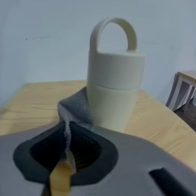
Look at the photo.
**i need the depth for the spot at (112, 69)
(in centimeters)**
about 6.5 cm

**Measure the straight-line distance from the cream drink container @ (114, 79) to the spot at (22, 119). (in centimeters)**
about 25.1 cm

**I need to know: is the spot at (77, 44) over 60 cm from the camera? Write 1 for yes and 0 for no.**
0

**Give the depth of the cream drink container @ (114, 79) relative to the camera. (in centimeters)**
about 6.9 cm

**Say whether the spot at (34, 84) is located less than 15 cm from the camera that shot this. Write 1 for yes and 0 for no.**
0

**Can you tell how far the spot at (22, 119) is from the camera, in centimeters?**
about 17.4 cm

